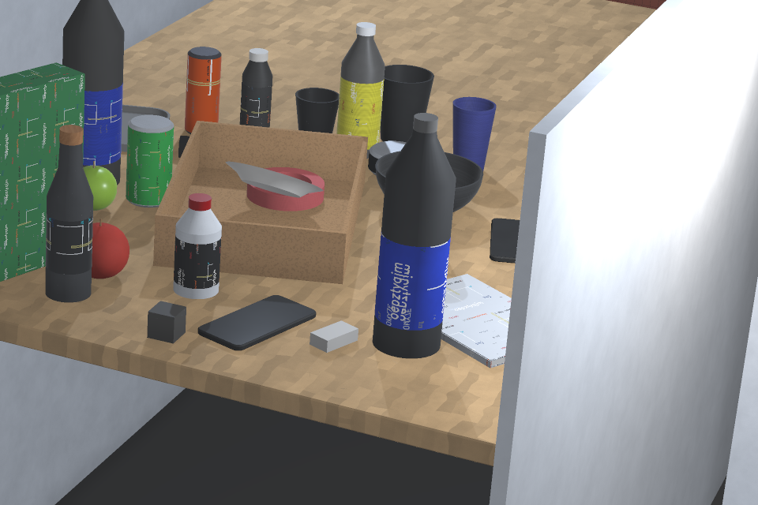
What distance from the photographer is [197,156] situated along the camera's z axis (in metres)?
3.31

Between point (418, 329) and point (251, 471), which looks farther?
point (251, 471)

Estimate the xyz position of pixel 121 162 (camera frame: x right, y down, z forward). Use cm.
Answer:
(-39.1, -13.6, 333.5)

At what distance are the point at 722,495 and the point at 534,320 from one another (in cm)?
172.3

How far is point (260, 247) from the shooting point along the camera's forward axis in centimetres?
297.1

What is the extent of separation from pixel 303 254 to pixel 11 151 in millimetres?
417

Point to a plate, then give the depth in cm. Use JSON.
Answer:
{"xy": [272, 181], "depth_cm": 310.2}

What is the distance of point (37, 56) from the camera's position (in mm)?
3533

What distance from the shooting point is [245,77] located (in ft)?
11.36

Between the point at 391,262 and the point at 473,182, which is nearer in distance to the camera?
the point at 391,262

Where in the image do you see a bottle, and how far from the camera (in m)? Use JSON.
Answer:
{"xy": [257, 90], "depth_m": 3.463}

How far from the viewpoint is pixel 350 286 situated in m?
2.98

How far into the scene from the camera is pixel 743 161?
3.66 m

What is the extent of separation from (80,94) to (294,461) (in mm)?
1408

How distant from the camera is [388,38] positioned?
3997mm

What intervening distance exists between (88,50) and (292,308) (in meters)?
0.54

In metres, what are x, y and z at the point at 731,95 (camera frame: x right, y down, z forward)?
(0.550, -0.246, 3.424)

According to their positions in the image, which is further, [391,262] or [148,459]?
[148,459]

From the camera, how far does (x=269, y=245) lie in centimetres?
296.9
